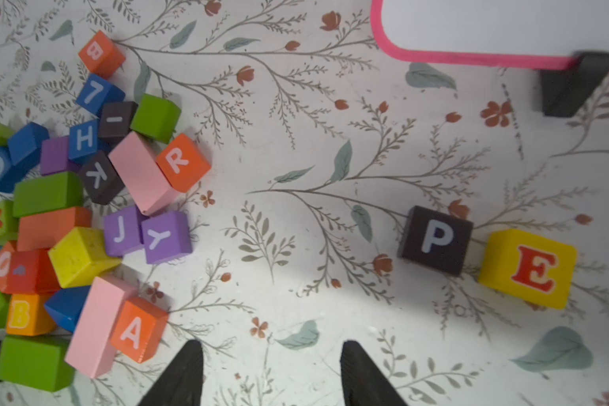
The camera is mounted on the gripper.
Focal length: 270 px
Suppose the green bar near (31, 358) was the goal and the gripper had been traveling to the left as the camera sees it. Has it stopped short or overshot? Stopped short
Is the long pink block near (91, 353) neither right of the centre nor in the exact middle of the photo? Yes
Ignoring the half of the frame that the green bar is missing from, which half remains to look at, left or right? Left
